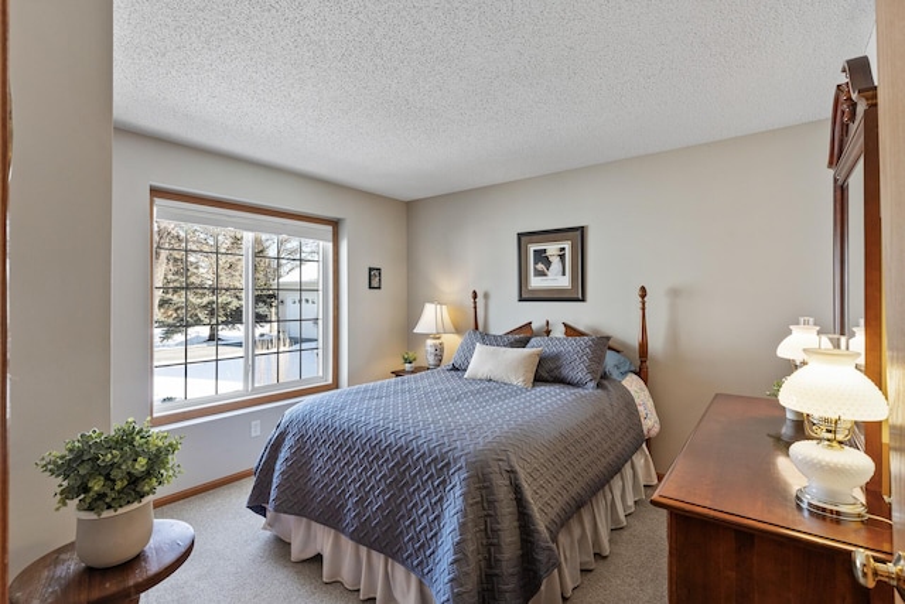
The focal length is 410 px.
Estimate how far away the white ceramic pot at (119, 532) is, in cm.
95.4
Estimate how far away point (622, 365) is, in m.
3.11
